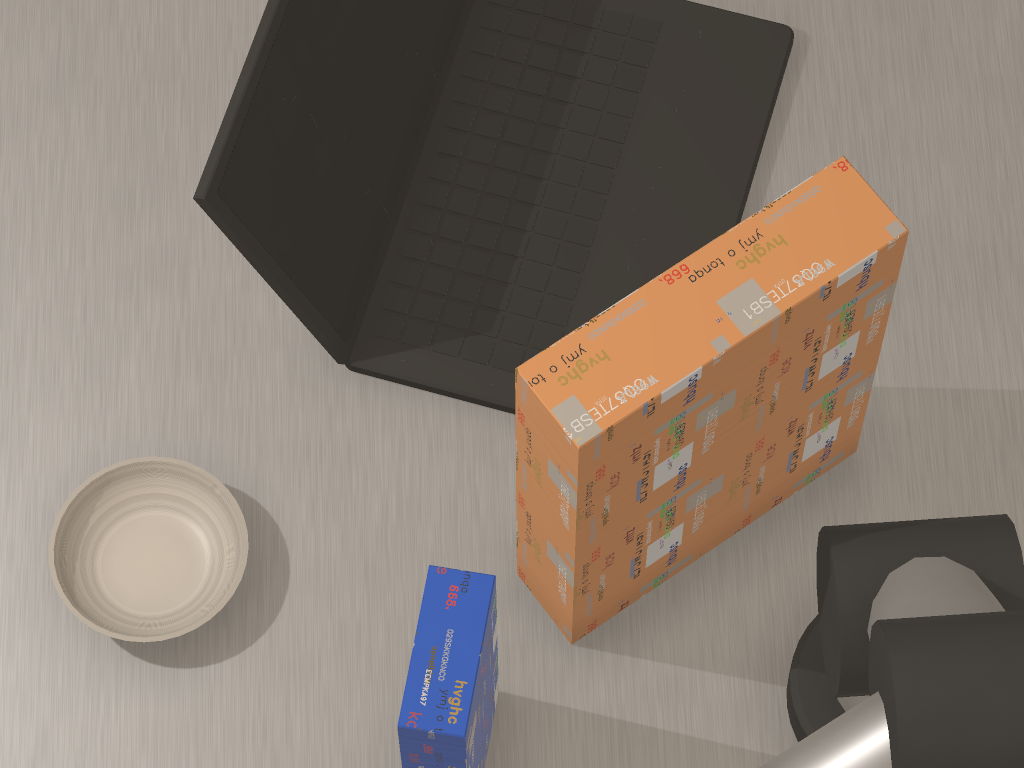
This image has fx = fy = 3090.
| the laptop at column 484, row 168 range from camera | 1.93 metres |
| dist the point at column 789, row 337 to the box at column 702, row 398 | 0.06 metres |
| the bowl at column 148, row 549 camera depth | 1.83 metres |
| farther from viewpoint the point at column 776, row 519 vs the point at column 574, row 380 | the point at column 776, row 519 |
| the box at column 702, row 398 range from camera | 1.61 metres |
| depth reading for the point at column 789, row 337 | 1.62 metres |
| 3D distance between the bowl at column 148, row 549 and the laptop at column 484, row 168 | 0.32 metres |
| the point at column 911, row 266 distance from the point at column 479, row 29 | 0.31 metres |
